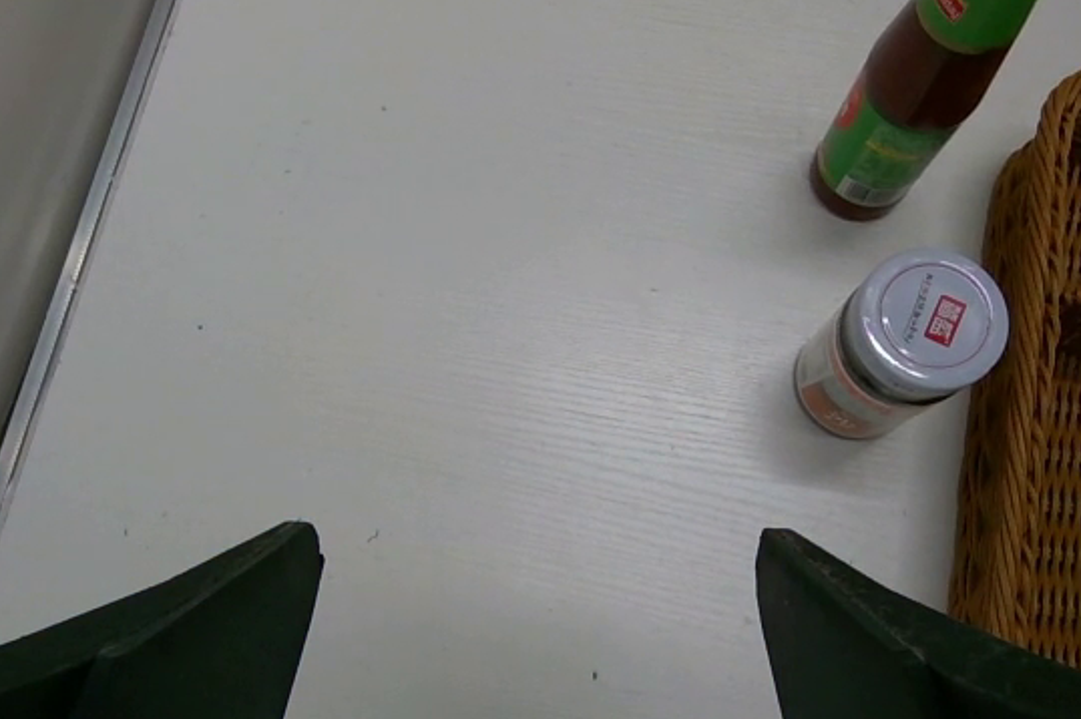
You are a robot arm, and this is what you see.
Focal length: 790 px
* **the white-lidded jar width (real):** 5.6 cm.
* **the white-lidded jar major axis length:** 10.3 cm.
